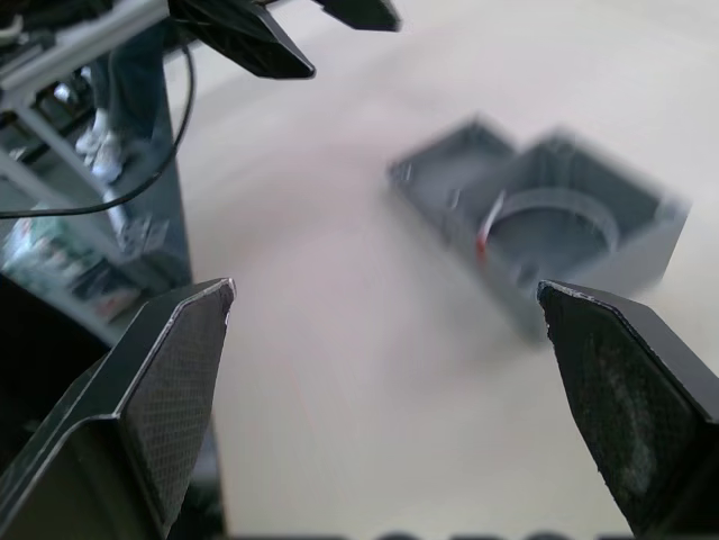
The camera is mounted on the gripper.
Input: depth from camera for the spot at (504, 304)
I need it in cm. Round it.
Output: 22 cm
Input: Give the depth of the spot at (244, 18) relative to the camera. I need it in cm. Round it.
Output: 20 cm
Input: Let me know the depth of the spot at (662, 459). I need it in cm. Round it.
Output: 6 cm
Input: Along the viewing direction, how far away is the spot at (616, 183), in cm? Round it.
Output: 21 cm
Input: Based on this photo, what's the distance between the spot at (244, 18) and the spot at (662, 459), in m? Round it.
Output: 0.22 m
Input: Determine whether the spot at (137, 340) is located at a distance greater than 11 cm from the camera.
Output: No
